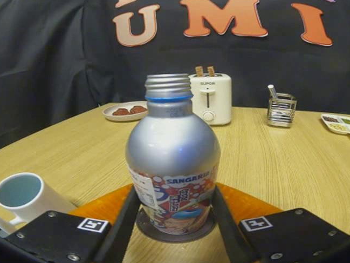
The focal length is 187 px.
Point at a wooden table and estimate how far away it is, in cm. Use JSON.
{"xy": [305, 167], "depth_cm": 22.1}
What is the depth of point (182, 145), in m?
0.081
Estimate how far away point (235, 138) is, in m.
0.364
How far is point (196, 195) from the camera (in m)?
0.093
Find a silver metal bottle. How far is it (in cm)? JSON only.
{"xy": [172, 150], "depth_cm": 8.0}
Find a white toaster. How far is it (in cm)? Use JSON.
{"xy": [210, 98], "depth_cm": 42.1}
